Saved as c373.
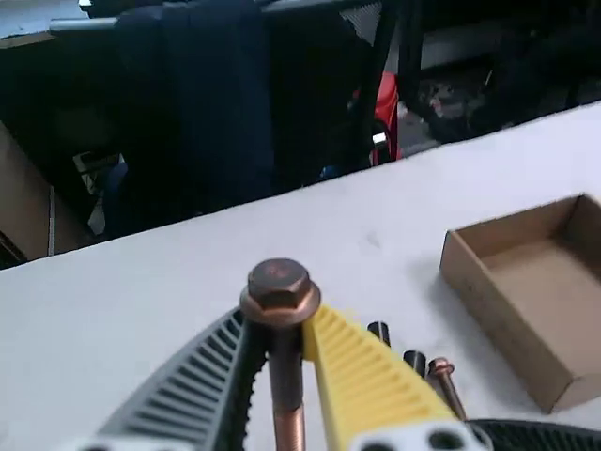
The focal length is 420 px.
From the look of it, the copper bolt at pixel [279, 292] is 110 millimetres from the camera.
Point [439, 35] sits 2234 millimetres from the camera.
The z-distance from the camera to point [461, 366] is 370 millimetres.
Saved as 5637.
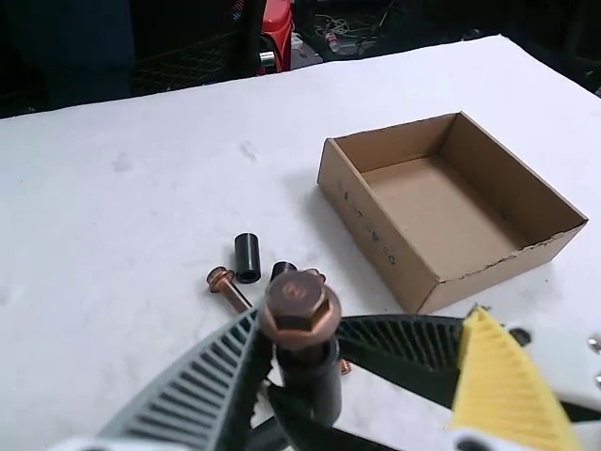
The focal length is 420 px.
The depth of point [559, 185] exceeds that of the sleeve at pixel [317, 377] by 360 millimetres.
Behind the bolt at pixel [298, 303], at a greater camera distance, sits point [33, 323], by 191 millimetres.
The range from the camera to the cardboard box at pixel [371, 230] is 365 millimetres.
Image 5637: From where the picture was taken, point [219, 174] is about 431 millimetres away.
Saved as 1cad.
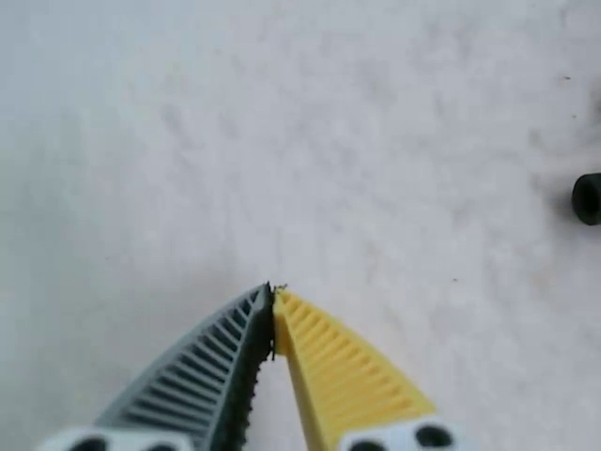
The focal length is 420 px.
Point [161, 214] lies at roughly 171 millimetres from the camera.
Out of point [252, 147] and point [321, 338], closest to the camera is point [321, 338].
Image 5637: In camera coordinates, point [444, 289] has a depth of 326 millimetres.
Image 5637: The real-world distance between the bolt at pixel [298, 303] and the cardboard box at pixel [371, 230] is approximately 252 millimetres.
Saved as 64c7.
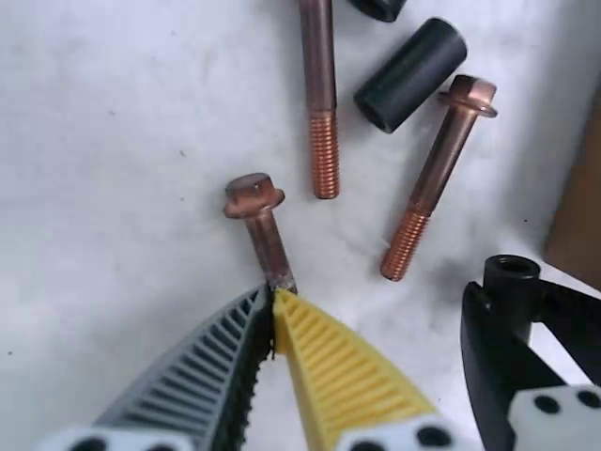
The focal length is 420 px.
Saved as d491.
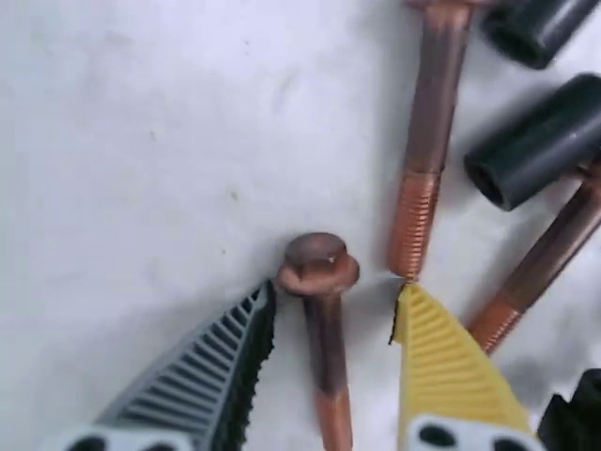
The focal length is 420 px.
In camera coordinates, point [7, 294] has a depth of 121 millimetres.
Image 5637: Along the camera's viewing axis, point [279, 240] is 381 millimetres out.
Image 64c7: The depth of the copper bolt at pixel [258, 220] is 146 millimetres.
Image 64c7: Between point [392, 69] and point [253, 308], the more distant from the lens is point [392, 69].
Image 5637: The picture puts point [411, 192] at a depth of 452 millimetres.
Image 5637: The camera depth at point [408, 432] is 289 millimetres.
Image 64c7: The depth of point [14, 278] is 150 millimetres.
